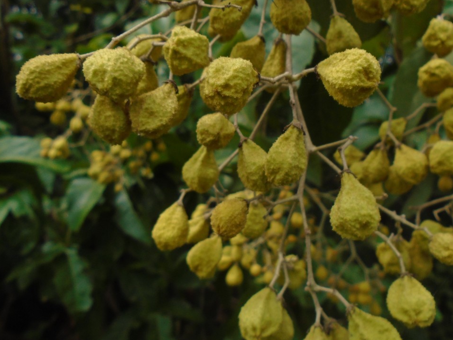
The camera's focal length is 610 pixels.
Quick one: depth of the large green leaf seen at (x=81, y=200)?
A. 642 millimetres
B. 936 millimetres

A

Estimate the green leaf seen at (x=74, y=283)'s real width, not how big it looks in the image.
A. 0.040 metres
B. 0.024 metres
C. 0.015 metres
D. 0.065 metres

A

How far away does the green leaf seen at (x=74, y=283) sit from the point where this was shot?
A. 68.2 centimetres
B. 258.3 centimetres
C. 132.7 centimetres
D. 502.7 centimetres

A

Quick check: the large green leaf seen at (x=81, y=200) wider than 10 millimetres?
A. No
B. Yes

B

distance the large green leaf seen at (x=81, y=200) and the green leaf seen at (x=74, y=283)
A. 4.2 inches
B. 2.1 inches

A

